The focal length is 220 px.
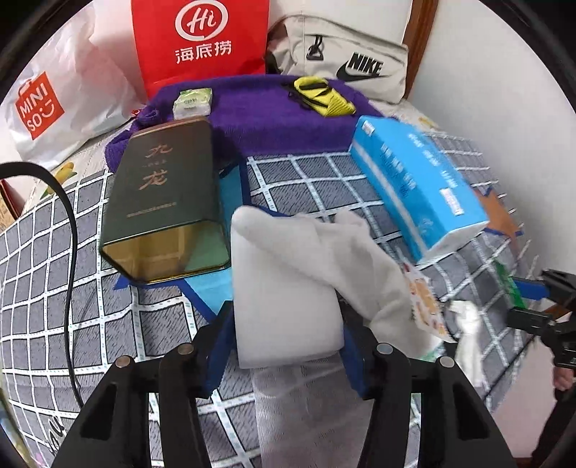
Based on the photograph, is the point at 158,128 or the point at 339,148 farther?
the point at 339,148

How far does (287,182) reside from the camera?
7.90 inches

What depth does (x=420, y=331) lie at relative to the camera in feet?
0.337

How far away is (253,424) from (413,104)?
863 millimetres

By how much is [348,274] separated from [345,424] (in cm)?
10.2

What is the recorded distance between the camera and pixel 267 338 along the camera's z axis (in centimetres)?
9.6

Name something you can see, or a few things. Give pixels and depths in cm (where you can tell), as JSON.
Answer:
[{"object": "purple towel", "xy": [270, 111], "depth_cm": 27.1}, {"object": "blue tissue pack", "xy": [417, 180], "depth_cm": 15.2}, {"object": "yellow-black pouch", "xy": [324, 95], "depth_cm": 28.8}, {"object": "white foam sheet", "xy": [288, 288], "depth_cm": 10.7}, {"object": "Nike bag", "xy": [345, 61]}, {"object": "Miniso bag", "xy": [54, 97]}]

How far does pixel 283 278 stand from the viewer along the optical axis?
10.8cm

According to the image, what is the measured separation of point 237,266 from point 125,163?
117 millimetres

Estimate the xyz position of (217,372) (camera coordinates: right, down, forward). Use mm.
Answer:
(-26, 48, 75)

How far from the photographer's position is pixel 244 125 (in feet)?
0.619

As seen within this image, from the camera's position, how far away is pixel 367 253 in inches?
4.41

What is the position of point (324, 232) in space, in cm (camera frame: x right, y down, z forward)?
(2.2, -1.0, 12.0)

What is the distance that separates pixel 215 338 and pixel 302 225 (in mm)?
72

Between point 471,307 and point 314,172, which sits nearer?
point 471,307

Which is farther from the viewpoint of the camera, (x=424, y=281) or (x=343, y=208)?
(x=343, y=208)

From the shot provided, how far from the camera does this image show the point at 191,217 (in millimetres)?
105

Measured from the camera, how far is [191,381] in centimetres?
6.2
